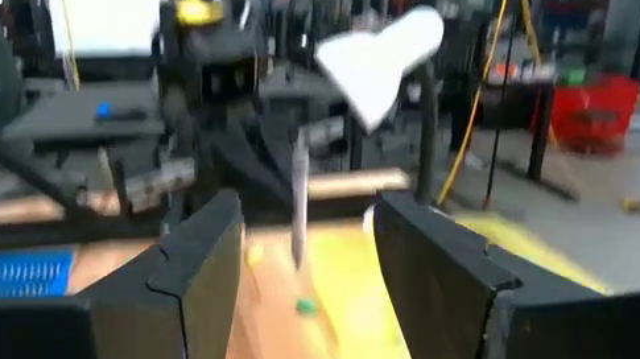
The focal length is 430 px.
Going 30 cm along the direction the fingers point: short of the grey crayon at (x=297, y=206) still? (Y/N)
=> N
